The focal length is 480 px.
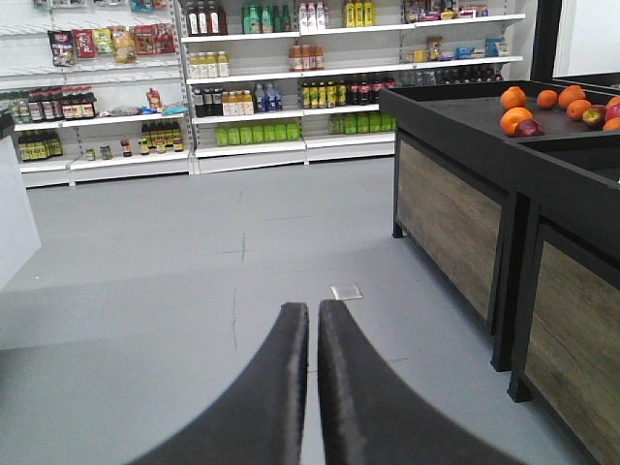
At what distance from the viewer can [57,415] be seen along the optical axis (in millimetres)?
1469

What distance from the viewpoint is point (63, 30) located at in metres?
3.814

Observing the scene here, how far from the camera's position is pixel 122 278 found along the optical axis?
2.287 metres

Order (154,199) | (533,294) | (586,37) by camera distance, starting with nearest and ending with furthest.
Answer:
(533,294), (154,199), (586,37)

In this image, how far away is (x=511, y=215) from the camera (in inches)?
52.00

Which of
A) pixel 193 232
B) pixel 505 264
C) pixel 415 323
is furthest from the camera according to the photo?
pixel 193 232

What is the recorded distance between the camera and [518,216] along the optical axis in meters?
1.309

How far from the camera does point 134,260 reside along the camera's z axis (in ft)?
8.128

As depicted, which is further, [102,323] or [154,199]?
[154,199]

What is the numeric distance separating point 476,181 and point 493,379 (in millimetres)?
616

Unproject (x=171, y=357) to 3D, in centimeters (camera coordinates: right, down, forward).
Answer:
(-48.2, 49.8, 169.7)

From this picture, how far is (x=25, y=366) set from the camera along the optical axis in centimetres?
170.1

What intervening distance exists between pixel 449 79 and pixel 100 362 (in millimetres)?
3592

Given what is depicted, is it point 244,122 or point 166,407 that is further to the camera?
point 244,122

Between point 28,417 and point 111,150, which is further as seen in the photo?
point 111,150

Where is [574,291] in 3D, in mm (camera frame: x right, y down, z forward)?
(590, 166, 1075)

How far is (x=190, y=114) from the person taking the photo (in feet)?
13.467

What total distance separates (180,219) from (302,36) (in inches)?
79.30

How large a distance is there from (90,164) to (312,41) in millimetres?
2087

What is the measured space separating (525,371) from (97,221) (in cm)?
262.1

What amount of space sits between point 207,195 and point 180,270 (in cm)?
118.0

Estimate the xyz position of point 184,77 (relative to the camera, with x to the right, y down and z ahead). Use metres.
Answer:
(-1.047, -1.175, 4.056)

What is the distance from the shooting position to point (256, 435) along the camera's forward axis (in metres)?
0.064
